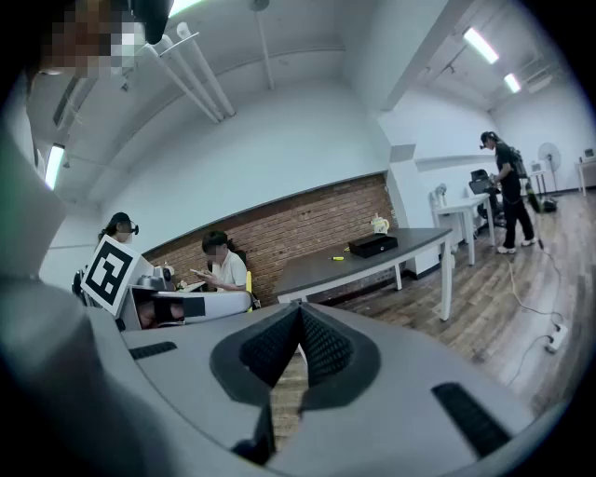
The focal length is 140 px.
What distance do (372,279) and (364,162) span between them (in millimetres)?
1415

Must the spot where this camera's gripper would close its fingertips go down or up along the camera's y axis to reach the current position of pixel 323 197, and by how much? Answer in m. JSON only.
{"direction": "up", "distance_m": 0.484}

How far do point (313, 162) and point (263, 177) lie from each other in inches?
22.63

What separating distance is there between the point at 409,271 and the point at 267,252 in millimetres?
1821

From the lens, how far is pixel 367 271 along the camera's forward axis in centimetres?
68.0

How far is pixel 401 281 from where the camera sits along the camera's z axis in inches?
59.49

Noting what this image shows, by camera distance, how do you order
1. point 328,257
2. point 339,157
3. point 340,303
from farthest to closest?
1. point 340,303
2. point 339,157
3. point 328,257

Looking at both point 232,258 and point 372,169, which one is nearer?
point 232,258

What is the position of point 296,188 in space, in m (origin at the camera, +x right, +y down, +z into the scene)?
(-0.028, -0.495, 1.451)

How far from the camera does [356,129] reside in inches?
56.11

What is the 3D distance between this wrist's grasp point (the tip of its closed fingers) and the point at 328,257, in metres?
0.988

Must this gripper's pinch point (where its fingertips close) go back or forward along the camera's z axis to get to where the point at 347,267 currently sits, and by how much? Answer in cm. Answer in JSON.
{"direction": "forward", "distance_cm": 62.2}

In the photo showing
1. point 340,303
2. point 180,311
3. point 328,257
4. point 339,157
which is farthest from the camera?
point 340,303

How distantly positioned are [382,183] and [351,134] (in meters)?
0.716

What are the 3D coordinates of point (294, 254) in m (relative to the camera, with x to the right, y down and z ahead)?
(-0.052, 0.225, 1.601)

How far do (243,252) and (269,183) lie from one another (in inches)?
30.90

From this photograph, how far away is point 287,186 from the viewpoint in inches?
57.13

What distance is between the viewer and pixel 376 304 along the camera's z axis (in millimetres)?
1337

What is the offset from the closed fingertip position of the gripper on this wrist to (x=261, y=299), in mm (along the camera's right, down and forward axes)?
(-464, 743, 1513)

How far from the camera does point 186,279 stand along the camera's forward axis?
1635 mm

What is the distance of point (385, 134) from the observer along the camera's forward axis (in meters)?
1.212

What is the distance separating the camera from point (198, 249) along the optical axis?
161.8 cm

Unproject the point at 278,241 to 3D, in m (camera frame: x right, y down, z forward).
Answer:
(-0.234, 0.075, 1.601)

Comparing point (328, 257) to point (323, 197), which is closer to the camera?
point (328, 257)

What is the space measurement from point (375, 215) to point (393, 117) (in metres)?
1.282

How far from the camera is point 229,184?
1459 millimetres

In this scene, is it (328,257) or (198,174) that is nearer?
(328,257)
